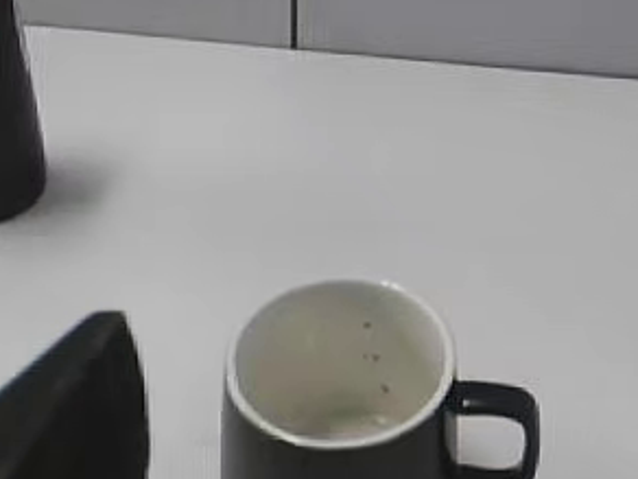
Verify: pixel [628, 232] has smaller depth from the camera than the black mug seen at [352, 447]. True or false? False.
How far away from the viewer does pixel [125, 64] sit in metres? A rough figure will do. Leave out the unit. 0.66
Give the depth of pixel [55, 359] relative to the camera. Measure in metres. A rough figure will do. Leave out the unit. 0.11
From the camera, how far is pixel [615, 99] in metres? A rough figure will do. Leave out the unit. 0.63
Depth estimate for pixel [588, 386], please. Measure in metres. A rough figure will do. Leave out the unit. 0.47
